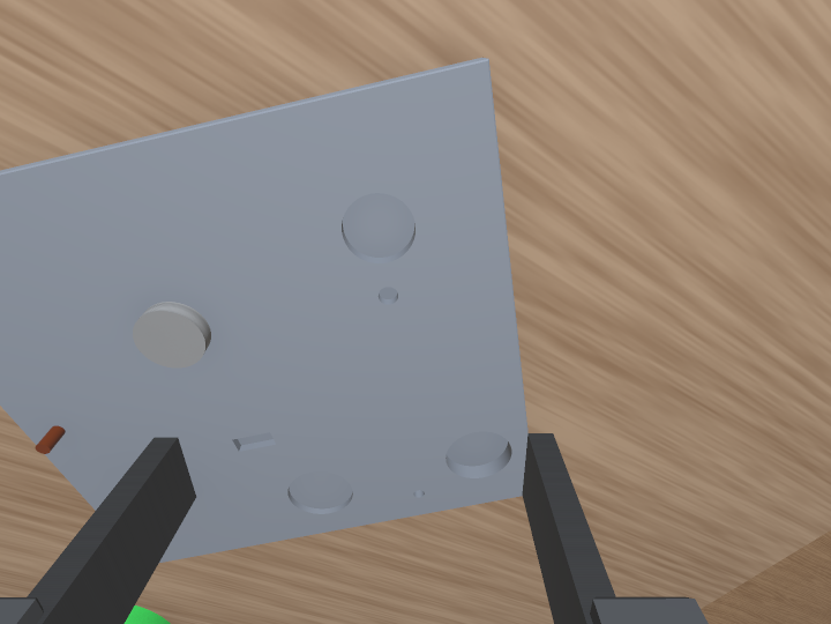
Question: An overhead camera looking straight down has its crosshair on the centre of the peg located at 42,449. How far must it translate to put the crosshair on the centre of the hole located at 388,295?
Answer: 0.159 m.

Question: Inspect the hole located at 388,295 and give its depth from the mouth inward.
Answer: 0.004 m.

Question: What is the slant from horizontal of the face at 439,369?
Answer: 0 degrees.

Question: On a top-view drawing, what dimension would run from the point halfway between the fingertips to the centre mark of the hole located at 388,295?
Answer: 0.017 m.

